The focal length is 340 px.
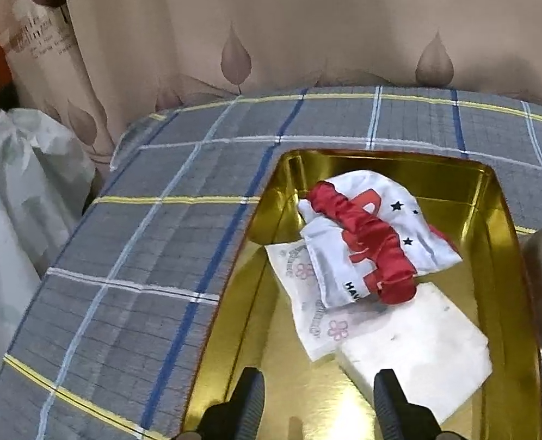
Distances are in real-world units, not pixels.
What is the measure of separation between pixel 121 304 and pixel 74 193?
2.156 feet

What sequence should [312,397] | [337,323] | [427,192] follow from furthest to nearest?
[427,192]
[337,323]
[312,397]

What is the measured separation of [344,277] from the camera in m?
0.191

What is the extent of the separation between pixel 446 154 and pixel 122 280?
34.4cm

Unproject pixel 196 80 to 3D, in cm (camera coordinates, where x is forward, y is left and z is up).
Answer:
(52.7, 13.0, 24.0)

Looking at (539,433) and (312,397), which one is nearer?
(539,433)

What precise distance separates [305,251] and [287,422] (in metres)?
0.121

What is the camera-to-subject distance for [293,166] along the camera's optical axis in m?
0.282

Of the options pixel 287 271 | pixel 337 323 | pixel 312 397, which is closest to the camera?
pixel 312 397

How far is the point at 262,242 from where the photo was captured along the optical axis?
24.0 cm

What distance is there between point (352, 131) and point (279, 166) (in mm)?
148

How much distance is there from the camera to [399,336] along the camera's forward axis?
0.160 m

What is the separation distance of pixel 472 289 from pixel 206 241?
220 mm

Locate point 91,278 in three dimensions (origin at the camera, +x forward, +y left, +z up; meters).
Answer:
(0.294, 0.180, -0.049)

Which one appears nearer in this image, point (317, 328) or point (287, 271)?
point (317, 328)

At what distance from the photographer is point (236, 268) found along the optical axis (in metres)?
0.202

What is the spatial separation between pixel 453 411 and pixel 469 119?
35.9cm

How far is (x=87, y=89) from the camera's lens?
1.489ft

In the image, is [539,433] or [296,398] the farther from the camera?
[296,398]

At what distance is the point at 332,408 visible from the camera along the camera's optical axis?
168mm

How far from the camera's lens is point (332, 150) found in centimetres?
27.1

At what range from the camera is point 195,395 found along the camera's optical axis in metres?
0.147

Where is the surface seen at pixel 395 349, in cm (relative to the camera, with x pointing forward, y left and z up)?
(15.5, -6.5, -6.6)
